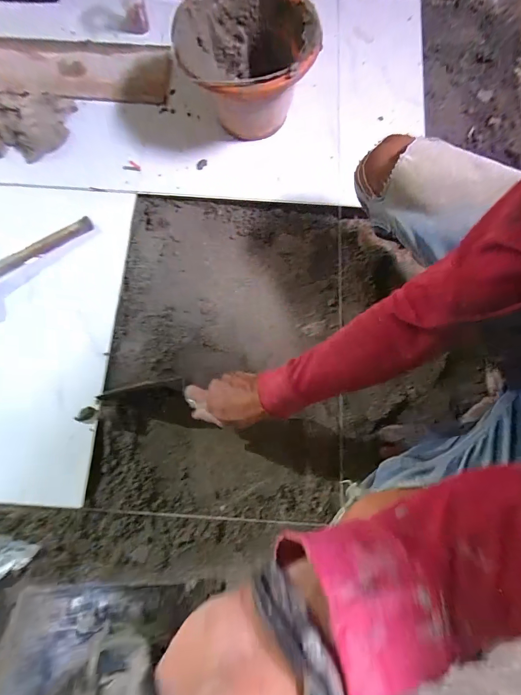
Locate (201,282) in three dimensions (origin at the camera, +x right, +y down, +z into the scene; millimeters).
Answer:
(-115, -134, 697)

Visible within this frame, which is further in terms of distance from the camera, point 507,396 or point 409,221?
point 409,221

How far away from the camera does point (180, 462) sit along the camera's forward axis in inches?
24.75

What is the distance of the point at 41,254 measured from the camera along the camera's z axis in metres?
0.69

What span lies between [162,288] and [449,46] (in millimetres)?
842

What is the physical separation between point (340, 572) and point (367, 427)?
49.7 cm

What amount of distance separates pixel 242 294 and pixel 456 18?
32.44 inches

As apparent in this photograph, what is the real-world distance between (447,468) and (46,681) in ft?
0.97

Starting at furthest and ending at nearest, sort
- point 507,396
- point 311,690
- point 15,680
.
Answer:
point 507,396, point 15,680, point 311,690

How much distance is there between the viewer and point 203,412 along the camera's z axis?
0.54 m

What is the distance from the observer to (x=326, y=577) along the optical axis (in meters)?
0.15

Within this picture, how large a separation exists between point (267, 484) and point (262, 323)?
11.82 inches

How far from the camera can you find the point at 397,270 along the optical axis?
0.67 metres

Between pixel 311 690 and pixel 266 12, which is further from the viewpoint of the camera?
pixel 266 12

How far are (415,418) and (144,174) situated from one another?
73.8 cm

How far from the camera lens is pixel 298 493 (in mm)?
605

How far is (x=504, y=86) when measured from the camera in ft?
2.52

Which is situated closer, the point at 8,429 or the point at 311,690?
the point at 311,690

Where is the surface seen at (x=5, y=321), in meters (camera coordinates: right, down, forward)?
(-0.492, -0.052, 0.690)

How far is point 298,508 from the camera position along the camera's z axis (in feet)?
1.96

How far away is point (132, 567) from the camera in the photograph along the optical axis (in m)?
0.61

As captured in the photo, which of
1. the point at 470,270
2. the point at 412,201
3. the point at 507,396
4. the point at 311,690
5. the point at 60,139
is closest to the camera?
the point at 311,690

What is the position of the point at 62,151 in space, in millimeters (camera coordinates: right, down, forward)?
(-417, -419, 741)
